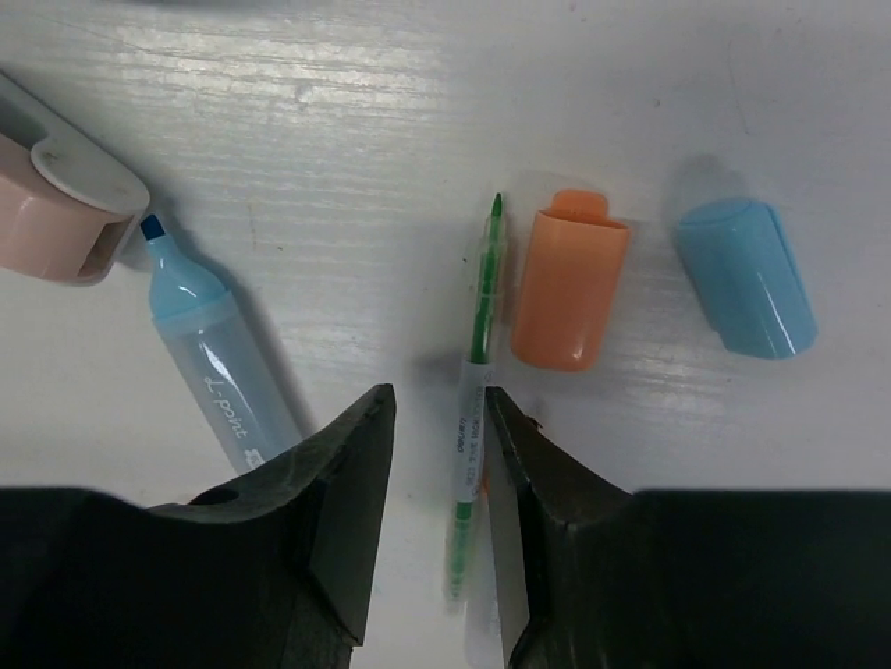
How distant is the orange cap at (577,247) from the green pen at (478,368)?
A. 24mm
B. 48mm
B.
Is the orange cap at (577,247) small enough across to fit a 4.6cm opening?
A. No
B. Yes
B.
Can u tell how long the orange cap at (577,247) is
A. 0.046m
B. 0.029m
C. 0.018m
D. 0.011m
A.
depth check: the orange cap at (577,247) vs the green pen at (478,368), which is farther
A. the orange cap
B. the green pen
B.
